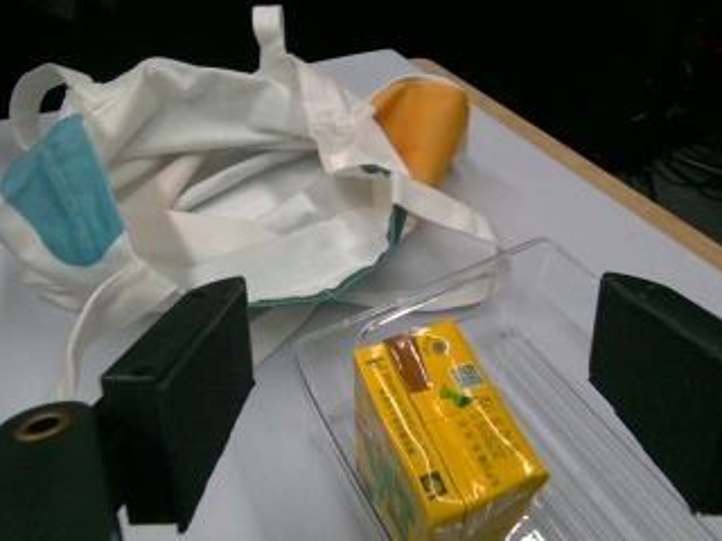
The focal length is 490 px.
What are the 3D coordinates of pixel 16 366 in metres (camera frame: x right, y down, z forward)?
(-0.210, 0.059, 0.306)

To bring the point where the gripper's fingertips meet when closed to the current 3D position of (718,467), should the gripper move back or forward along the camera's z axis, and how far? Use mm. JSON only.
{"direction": "back", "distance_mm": 45}

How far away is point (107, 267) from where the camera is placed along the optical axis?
10.02 inches

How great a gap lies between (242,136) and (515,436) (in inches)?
13.73

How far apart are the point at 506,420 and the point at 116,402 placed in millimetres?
121

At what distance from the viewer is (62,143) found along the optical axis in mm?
275

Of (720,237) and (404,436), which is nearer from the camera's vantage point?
(404,436)

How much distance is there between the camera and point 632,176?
5.343 ft

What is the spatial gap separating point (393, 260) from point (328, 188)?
77 mm

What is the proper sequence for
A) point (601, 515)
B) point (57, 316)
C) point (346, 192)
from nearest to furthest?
point (601, 515), point (57, 316), point (346, 192)

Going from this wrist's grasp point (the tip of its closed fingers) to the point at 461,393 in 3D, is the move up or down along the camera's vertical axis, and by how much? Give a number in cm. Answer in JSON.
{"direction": "down", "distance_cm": 3.4}

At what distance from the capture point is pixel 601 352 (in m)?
0.094

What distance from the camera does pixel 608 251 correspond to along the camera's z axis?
37.8 centimetres

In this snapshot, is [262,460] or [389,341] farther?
[262,460]

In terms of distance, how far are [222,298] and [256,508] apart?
200 mm

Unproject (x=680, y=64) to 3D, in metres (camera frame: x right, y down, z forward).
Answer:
(1.037, -0.671, 1.539)

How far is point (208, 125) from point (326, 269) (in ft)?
0.637

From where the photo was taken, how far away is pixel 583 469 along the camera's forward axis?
25.9 centimetres

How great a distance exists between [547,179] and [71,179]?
376 millimetres

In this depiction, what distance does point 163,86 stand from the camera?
0.396m

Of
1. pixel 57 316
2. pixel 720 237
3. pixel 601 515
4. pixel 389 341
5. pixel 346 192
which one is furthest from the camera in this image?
pixel 720 237

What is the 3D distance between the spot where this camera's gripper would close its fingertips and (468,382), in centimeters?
6.3

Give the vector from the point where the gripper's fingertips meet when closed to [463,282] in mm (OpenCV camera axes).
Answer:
(41, 0, 144)

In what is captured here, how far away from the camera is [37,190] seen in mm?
278

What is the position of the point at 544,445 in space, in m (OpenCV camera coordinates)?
(0.102, 0.097, 0.268)

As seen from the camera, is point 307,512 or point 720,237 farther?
point 720,237

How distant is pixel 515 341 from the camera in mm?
316
